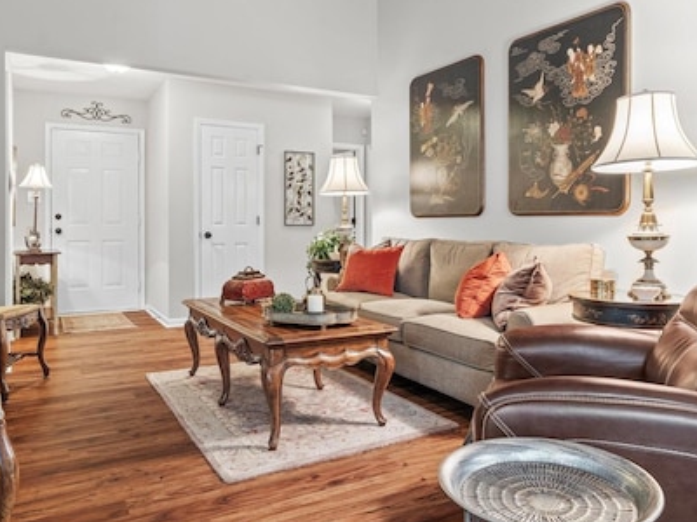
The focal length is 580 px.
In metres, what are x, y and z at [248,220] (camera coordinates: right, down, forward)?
(-1.04, -0.43, 5.94)

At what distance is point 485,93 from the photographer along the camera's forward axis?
4102 millimetres

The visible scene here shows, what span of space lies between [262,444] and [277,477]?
0.30 meters

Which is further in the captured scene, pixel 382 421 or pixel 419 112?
pixel 419 112

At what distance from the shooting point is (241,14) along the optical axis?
464 cm

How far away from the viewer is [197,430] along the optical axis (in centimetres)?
278

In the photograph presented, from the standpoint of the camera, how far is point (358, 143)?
7568 millimetres

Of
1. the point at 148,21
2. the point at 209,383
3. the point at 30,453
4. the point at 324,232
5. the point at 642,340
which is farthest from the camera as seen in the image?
the point at 324,232

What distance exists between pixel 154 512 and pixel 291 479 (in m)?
0.52

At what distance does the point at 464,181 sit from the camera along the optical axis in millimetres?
4330

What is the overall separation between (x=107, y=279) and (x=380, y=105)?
353 cm

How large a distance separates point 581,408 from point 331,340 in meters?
1.42

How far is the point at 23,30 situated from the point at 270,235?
2.95 meters

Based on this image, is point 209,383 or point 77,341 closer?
point 209,383

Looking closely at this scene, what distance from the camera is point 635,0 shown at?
3.13 m

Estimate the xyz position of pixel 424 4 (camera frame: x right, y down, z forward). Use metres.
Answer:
(0.63, -2.15, 4.67)

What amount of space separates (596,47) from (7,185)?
13.0 ft

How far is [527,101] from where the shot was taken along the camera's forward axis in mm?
3758

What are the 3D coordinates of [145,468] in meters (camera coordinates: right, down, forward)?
(-0.82, 0.83, 2.41)

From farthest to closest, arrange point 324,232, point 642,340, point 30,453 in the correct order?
point 324,232, point 30,453, point 642,340

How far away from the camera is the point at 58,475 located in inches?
92.6

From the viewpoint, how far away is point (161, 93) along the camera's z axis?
563 centimetres

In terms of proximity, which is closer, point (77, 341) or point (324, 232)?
point (77, 341)
